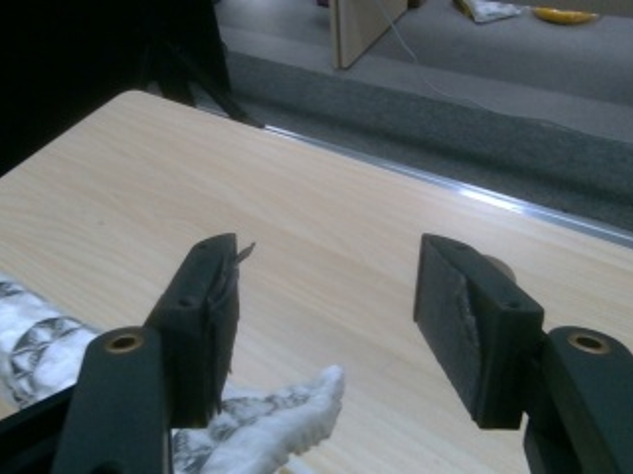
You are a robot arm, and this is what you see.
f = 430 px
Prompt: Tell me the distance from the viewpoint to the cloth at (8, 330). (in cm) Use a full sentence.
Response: The depth of the cloth at (8, 330) is 13.8cm.

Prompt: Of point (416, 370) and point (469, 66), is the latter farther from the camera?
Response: Yes.

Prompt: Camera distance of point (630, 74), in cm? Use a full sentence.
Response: Measured from the camera, point (630, 74) is 159.3cm away.

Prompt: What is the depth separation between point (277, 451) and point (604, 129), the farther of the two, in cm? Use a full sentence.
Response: With point (277, 451) set to zero depth, point (604, 129) sits at 130.4cm.

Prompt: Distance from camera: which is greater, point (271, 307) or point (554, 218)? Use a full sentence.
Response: Comparing point (271, 307) with point (554, 218), the object at greater depth is point (554, 218).

